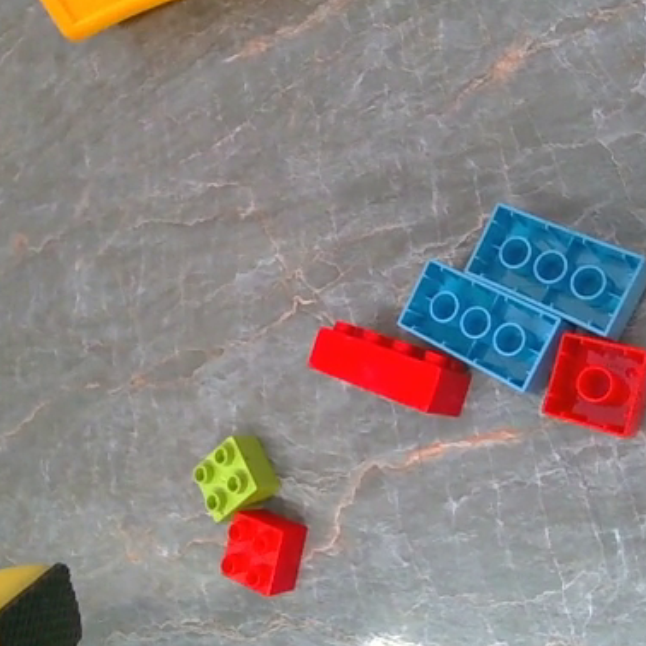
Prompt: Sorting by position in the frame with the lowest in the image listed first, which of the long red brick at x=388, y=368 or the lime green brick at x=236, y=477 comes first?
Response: The lime green brick.

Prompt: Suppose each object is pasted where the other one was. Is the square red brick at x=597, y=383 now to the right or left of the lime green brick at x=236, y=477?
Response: Left.

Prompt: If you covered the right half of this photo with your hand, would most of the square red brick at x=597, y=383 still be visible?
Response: No.

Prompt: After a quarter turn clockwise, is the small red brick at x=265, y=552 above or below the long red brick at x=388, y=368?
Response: Above.

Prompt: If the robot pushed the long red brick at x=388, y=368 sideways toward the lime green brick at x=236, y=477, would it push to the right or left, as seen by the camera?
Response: Left.

